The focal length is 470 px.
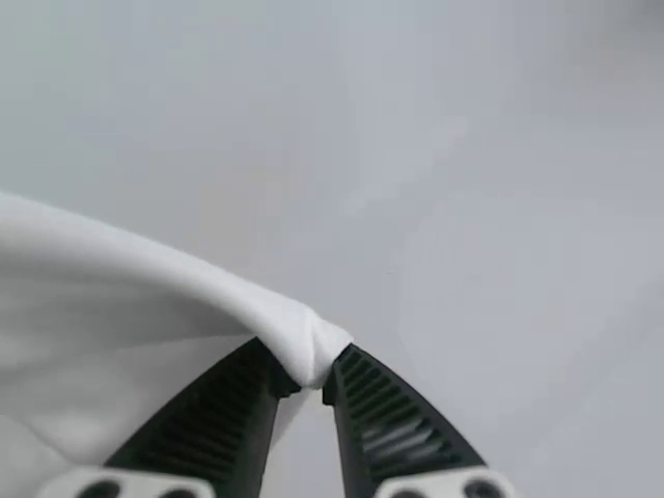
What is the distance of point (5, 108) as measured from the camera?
0.219 m

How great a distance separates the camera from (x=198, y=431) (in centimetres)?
8.7

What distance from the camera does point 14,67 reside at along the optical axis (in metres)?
0.218

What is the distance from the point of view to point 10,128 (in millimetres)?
220

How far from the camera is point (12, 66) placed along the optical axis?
218 millimetres
